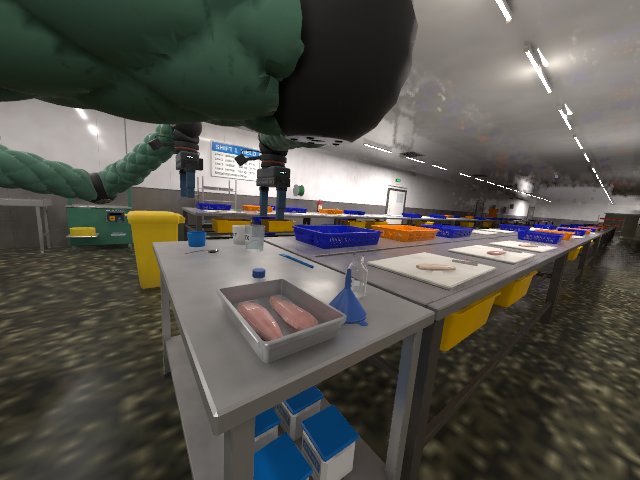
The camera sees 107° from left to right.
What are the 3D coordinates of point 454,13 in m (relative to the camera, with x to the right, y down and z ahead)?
(1.148, -1.932, 2.018)

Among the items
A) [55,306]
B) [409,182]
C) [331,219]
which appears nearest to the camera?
[55,306]

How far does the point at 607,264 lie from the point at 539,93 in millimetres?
6584

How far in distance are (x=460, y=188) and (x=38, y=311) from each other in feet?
54.64

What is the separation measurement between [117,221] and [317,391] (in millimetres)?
5063

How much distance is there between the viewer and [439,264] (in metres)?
1.24

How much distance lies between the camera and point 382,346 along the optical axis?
55.3 cm

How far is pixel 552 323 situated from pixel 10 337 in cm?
494.4

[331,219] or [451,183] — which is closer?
[331,219]

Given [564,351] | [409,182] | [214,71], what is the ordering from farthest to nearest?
1. [409,182]
2. [564,351]
3. [214,71]

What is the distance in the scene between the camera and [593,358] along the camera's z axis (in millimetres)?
2012

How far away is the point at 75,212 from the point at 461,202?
16708mm

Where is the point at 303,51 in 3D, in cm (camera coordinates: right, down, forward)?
(-0.8, -9.3, 11.6)

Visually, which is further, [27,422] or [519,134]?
[519,134]

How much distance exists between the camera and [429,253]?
1.53 metres

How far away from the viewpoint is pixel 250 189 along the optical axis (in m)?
6.39

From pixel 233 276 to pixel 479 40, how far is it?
3153mm

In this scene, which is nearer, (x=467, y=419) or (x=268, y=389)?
(x=268, y=389)

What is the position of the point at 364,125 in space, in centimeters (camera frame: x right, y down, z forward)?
(2.9, -7.4, 15.3)

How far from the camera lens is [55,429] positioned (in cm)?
111.6

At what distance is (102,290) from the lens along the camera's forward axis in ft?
8.64

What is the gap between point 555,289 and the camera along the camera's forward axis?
253.6cm

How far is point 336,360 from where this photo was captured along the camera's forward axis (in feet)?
1.51
